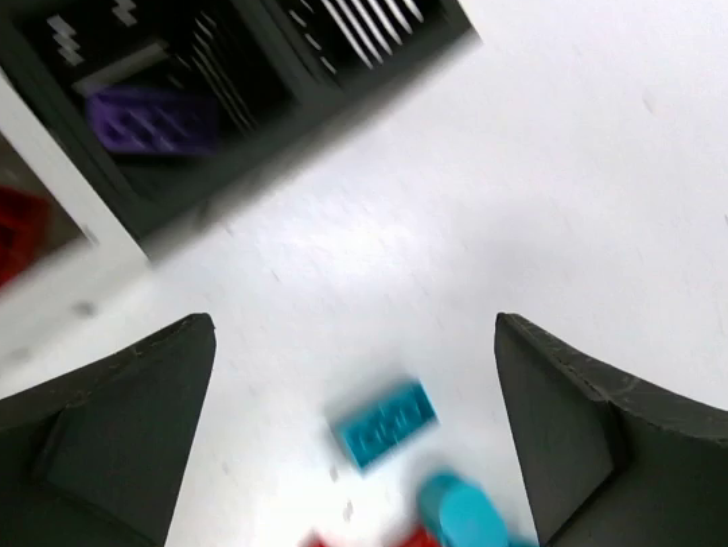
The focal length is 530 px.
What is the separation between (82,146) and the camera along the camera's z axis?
0.191 meters

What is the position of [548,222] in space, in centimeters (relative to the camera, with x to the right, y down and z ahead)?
(15.2, -4.2, 43.0)

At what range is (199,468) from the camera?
0.320m

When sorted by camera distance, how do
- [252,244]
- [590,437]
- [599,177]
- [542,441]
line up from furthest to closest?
[599,177] → [252,244] → [542,441] → [590,437]

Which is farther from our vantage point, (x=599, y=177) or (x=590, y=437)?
(x=599, y=177)

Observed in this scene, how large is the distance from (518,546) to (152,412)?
0.346m

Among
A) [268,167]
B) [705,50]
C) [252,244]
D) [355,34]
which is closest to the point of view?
[268,167]

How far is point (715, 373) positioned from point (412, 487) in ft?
1.069

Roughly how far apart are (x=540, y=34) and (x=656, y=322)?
0.273m

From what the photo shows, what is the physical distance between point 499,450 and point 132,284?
285 millimetres

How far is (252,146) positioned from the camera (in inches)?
8.45

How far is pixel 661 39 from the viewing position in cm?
49.8

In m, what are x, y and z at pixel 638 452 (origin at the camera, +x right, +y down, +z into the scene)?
(0.037, 0.024, 0.070)

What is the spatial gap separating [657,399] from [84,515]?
95mm

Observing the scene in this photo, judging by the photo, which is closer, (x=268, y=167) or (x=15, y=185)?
(x=268, y=167)

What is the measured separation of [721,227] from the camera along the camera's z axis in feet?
1.673

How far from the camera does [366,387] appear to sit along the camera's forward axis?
0.363m

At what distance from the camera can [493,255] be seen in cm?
40.8

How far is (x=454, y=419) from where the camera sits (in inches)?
15.18

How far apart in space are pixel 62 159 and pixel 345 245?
20.1 centimetres

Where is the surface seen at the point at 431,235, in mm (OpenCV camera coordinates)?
(50, -28, 389)

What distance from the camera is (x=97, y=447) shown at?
0.091m

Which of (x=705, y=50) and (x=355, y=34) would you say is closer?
(x=355, y=34)
